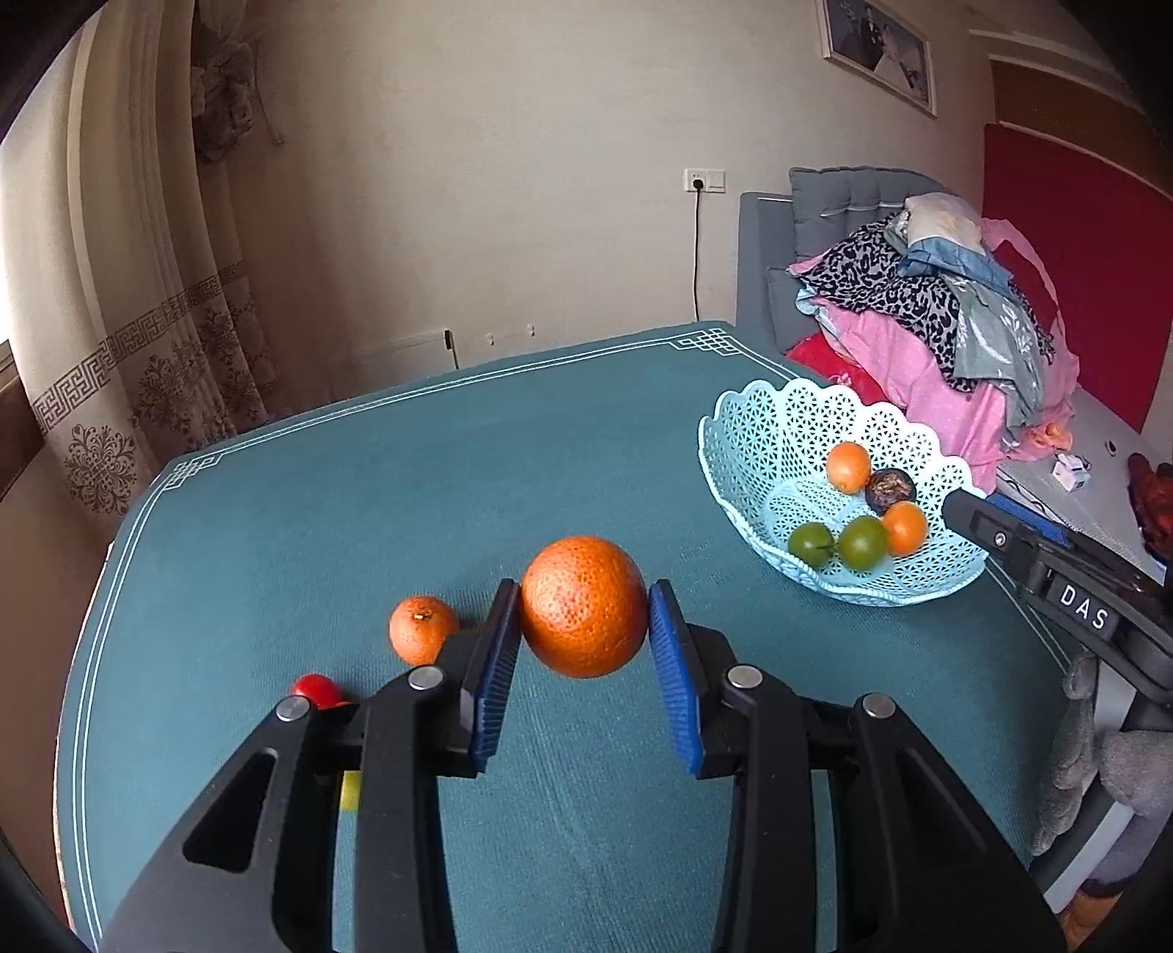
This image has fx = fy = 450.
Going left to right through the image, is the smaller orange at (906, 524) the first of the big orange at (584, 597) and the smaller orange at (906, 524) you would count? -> No.
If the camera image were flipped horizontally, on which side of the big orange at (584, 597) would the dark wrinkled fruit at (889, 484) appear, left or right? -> Left.
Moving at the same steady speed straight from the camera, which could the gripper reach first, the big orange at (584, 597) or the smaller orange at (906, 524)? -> The big orange.
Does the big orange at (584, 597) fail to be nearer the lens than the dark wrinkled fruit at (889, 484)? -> No.
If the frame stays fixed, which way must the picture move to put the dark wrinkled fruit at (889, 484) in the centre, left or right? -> Left.
